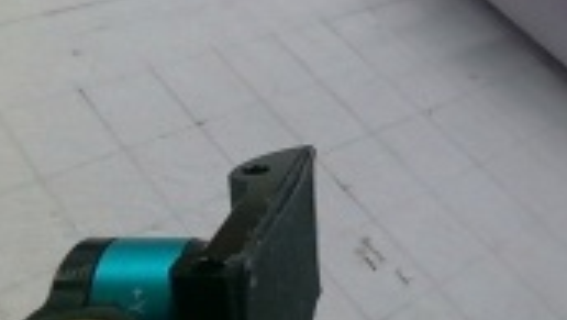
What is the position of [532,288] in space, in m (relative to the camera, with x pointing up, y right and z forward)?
(-0.031, 0.060, 0.164)

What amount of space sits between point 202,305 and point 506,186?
0.438ft

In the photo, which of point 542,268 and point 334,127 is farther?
point 334,127

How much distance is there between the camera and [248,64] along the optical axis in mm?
208

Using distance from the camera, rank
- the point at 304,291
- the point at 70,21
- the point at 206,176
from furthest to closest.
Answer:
the point at 70,21 → the point at 206,176 → the point at 304,291

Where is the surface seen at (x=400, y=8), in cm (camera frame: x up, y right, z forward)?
(5.2, 4.0, 24.1)

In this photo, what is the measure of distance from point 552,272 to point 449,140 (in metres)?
0.048

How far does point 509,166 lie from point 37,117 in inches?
4.74

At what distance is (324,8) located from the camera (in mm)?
234

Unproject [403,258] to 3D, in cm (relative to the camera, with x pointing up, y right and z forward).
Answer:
(-2.3, 2.8, 16.5)

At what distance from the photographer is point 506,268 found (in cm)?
16.7

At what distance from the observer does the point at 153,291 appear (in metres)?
0.079

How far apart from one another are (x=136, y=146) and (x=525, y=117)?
0.367 feet

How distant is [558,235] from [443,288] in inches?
1.55

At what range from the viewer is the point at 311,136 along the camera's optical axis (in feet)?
0.625

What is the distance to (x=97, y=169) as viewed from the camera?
0.174 metres

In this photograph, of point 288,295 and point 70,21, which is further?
point 70,21

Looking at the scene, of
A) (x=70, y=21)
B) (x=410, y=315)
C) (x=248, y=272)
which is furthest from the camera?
(x=70, y=21)

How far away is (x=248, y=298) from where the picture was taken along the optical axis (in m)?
0.072

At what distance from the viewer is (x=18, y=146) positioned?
0.577 ft

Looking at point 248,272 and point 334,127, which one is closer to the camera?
point 248,272

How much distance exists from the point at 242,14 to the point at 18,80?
6.6cm

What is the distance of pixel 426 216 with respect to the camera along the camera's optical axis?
0.176 meters
